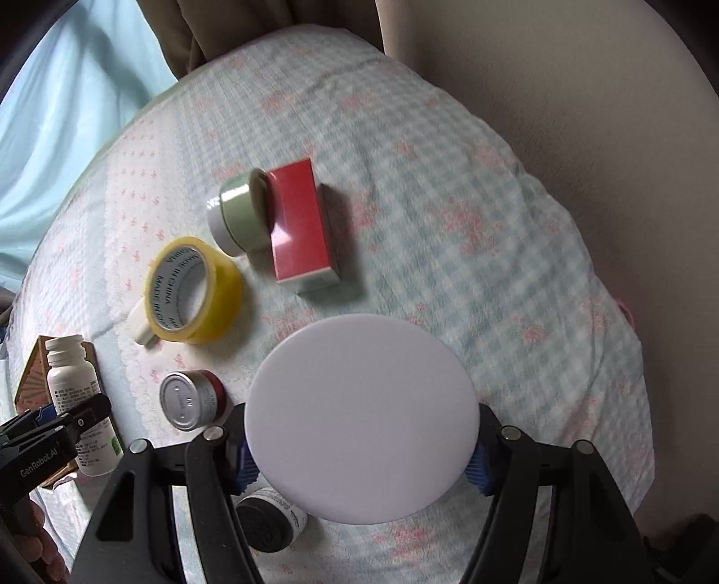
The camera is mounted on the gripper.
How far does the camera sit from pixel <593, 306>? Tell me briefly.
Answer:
Approximately 8 inches.
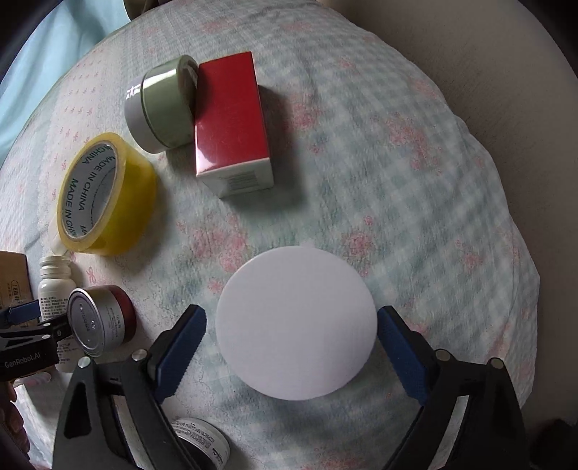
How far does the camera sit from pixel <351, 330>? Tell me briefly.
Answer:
Approximately 3 inches.
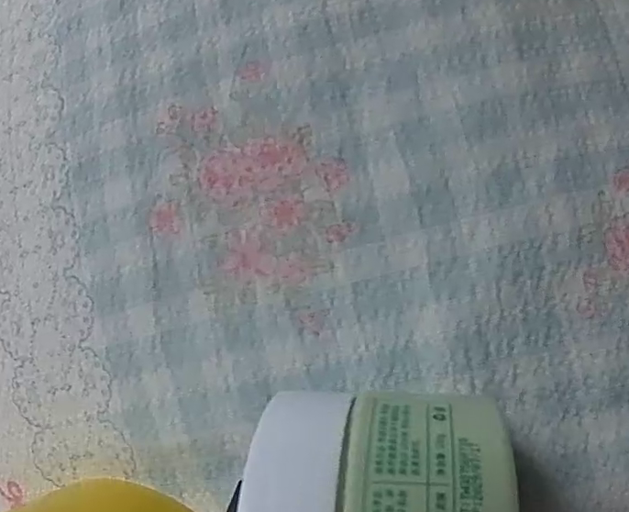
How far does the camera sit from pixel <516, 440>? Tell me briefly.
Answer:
Approximately 5 inches.
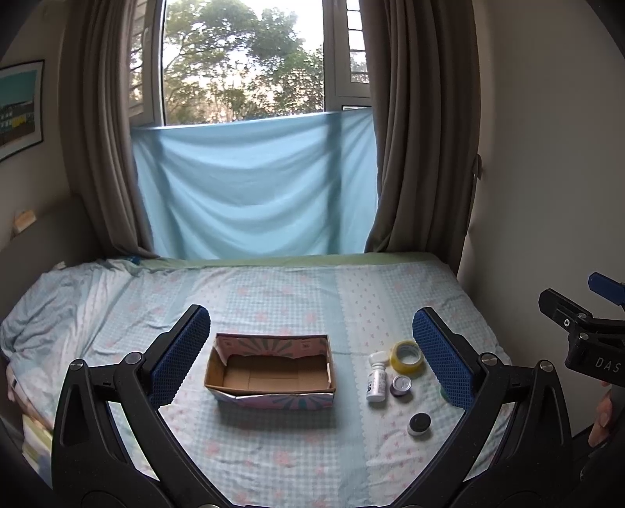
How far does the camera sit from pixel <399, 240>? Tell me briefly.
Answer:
Approximately 42 inches.
